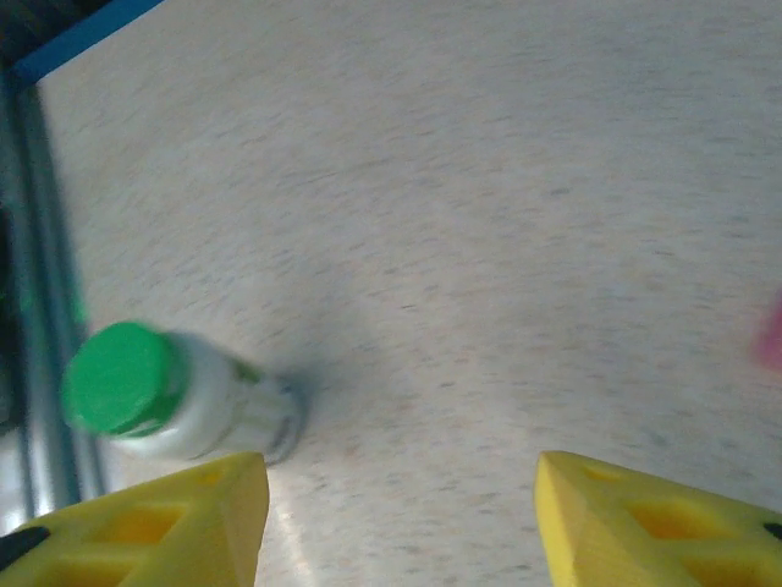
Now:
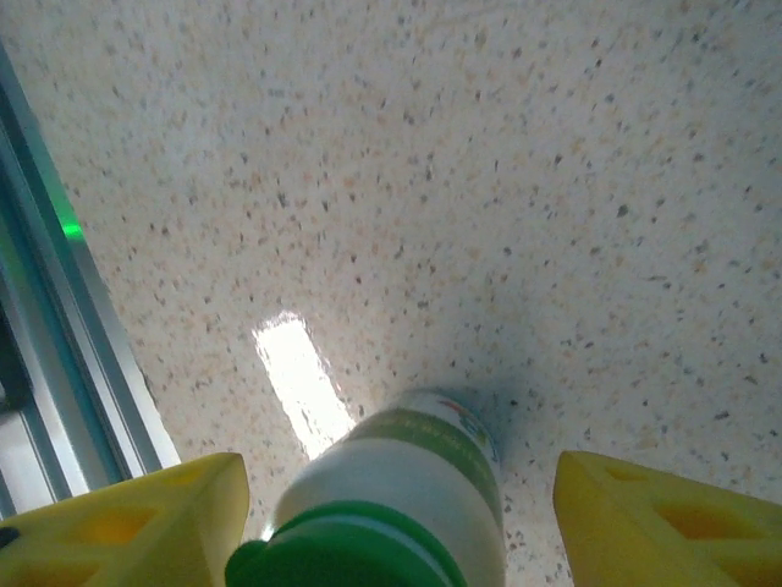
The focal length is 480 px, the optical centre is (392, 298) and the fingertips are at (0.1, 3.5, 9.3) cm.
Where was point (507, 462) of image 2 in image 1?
[315, 429]
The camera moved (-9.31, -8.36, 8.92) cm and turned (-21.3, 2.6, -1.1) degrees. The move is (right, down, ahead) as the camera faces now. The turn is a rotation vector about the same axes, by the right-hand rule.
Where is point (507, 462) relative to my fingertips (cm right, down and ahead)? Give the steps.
Same point in image 1: (315, 429)
Lens distortion: small
Without the rotation = (315, 429) rotated by (21.3, -2.6, 1.1) degrees = (294, 246)
Disparity in y = 246 - 462 = -216 px
Pixels from centre = 246 - 298 = -52 px
Depth = (focal length * move down - pixels from centre * move ahead) / disparity = (480 * (-8.36) - (-52) * 8.92) / (-216) = (-4012.8 - (-463.84)) / (-216) = -3548.96 / (-216) = 16.4 cm
Right of the camera = (x - centre x) * depth / focal length = (507 - 392) * 16.4 / 480 = 3.9 cm
Down from the camera = (y - centre y) * depth / focal length = (462 - 298) * 16.4 / 480 = 5.6 cm
From the fingertips = (right, down, depth) - fingertips = (3.9, 5.6, 16.4) - (0.1, 3.5, 9.3) = (3.8, 2.1, 7.1) cm
Is that point where the fingertips would close? no
